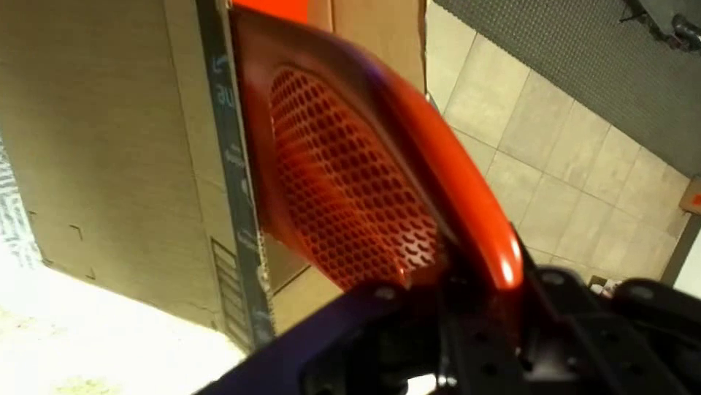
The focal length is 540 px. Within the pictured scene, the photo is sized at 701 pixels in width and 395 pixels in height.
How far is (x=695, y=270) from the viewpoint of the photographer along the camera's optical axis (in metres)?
3.25

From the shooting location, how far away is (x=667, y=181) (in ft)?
9.78

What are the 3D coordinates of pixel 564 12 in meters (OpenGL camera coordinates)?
(0.823, 0.714, -2.032)

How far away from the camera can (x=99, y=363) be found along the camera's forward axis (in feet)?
2.18

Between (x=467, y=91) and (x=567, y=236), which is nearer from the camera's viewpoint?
(x=467, y=91)

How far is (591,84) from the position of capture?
7.495 ft

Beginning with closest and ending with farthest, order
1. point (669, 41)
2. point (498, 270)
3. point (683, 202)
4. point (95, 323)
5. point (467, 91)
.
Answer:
point (498, 270) → point (95, 323) → point (467, 91) → point (669, 41) → point (683, 202)

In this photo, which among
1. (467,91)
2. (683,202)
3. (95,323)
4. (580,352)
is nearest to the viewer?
(580,352)

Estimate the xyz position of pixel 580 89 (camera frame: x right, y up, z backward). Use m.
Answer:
(0.988, 0.462, -2.252)

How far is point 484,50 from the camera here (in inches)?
75.10

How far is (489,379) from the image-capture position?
0.09 m

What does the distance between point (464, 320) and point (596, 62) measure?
245.4 cm

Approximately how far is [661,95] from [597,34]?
2.285ft

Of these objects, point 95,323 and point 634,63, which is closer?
point 95,323

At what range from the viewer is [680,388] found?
0.263 feet

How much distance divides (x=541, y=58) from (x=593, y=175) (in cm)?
79.3

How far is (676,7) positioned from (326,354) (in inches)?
108.49

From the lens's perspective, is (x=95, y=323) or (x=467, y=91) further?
(x=467, y=91)

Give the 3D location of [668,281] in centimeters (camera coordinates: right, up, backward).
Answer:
(204.2, -54.2, -332.8)

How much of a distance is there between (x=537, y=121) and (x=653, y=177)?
1156mm

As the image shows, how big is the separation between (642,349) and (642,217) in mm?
3295

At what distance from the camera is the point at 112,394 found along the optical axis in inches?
27.05

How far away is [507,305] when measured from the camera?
12.1 centimetres
